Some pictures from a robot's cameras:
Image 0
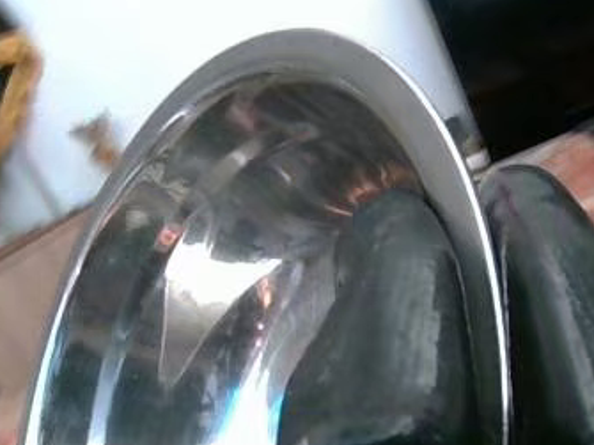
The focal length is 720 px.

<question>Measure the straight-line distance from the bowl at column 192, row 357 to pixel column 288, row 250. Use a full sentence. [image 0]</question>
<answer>A straight line from the bowl at column 192, row 357 to pixel column 288, row 250 would be 0.04 meters long.</answer>
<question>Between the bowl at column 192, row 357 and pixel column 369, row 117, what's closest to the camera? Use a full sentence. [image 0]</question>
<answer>Of the bowl at column 192, row 357 and pixel column 369, row 117, the shallower in depth is pixel column 369, row 117.</answer>
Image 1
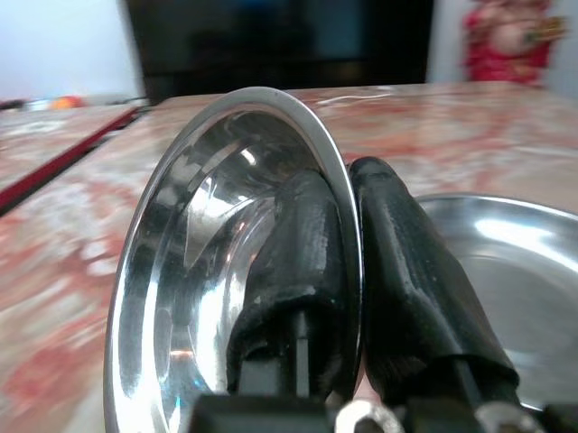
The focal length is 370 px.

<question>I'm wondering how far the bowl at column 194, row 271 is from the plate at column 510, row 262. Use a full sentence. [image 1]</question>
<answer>In the real scene, the plate at column 510, row 262 and the bowl at column 194, row 271 are separated by 0.21 meters, point to point.</answer>
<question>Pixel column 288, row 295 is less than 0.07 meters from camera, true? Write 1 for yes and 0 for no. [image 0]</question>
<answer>0</answer>
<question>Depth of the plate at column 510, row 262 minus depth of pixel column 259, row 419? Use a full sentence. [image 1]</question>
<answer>Along the depth axis, the plate at column 510, row 262 lies beyond pixel column 259, row 419 by 0.20 meters.</answer>
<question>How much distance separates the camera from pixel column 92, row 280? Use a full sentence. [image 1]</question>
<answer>The distance between the camera and pixel column 92, row 280 comes out to 0.27 meters.</answer>
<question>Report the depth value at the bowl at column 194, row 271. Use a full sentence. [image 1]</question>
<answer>The bowl at column 194, row 271 appears at a camera distance of 0.18 meters.</answer>
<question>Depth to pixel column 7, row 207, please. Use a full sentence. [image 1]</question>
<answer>The scene depth at pixel column 7, row 207 is 0.39 meters.</answer>
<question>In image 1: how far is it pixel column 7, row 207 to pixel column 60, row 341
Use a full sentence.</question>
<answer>Measured in 3D, the distance from pixel column 7, row 207 to pixel column 60, row 341 is 0.26 meters.</answer>
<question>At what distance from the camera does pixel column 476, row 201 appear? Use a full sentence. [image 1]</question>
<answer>The distance between the lens and pixel column 476, row 201 is 0.28 meters.</answer>
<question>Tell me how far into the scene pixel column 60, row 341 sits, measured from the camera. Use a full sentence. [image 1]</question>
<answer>Pixel column 60, row 341 sits 0.21 meters from the camera.</answer>
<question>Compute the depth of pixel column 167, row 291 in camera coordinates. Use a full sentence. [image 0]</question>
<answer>The distance between the camera and pixel column 167, row 291 comes out to 0.19 meters.</answer>
